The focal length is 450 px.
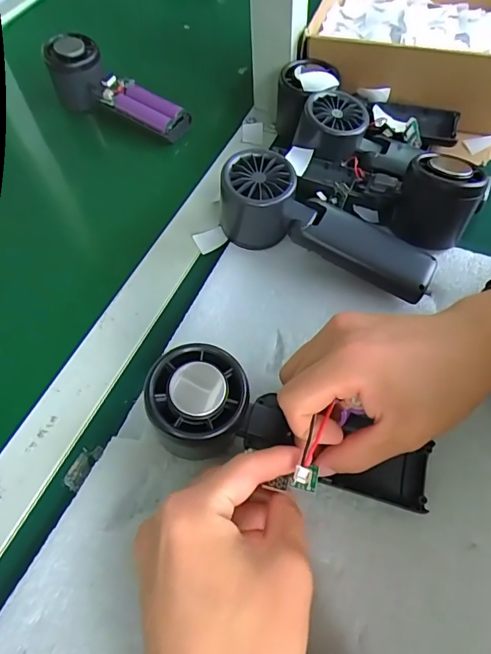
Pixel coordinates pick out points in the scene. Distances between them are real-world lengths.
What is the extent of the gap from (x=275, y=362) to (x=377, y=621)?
15.6 cm

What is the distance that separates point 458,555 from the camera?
9.35 inches

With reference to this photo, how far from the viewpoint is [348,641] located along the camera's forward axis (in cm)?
22.4

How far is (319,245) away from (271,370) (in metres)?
0.096

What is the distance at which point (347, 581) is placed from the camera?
237 mm

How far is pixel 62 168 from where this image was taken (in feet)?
2.507

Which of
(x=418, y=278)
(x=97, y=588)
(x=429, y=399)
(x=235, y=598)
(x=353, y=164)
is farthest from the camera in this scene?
(x=353, y=164)

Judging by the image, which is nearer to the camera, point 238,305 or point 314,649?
point 314,649

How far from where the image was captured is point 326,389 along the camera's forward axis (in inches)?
8.29

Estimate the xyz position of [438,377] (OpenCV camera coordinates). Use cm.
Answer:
(9.3, 2.4, 21.5)

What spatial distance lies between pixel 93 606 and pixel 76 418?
114mm

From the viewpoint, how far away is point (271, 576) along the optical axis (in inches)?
6.67

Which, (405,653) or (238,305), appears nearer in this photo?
(405,653)

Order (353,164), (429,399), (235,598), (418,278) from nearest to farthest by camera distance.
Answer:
(235,598) < (429,399) < (418,278) < (353,164)

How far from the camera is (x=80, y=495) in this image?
26.4 centimetres

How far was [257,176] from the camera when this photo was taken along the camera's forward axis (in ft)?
1.042

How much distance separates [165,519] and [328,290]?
0.677 feet

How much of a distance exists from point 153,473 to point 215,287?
14.3 centimetres

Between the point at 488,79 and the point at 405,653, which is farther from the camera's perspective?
the point at 488,79

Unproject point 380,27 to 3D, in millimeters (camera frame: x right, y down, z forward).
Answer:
(132, -293, 437)

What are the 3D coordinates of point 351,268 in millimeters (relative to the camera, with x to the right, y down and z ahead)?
(76, -42, 320)

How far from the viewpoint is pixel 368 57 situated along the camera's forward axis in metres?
0.390

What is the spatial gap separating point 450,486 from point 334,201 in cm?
21.0
